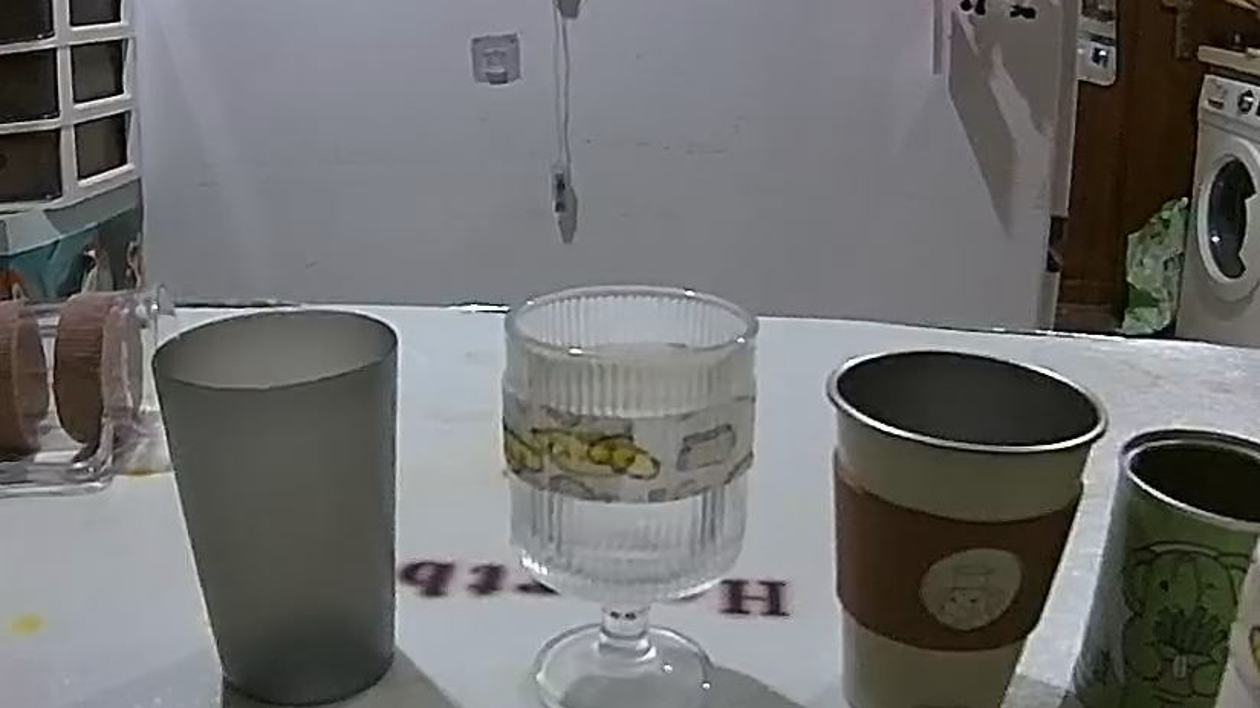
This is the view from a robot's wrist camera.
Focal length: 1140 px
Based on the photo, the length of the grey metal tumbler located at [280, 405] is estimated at 13 cm.
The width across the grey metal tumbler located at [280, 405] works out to 7 cm.
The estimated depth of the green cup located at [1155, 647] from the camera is 31 cm.
